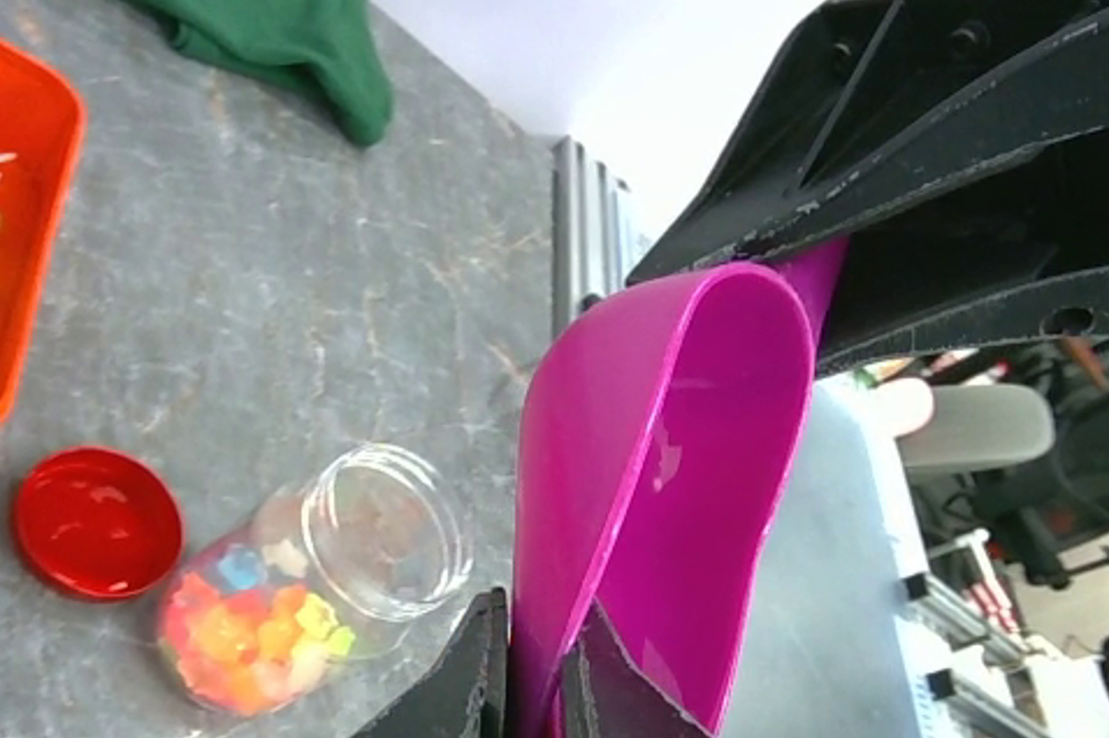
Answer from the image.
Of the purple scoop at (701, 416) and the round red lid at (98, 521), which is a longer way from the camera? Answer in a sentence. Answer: Of the purple scoop at (701, 416) and the round red lid at (98, 521), the more distant from the viewpoint is the round red lid.
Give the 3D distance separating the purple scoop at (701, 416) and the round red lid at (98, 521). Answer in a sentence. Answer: The 3D distance between the purple scoop at (701, 416) and the round red lid at (98, 521) comes to 28.2 centimeters.
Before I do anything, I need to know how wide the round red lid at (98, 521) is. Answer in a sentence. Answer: The span of the round red lid at (98, 521) from edge to edge is 6.4 centimeters.
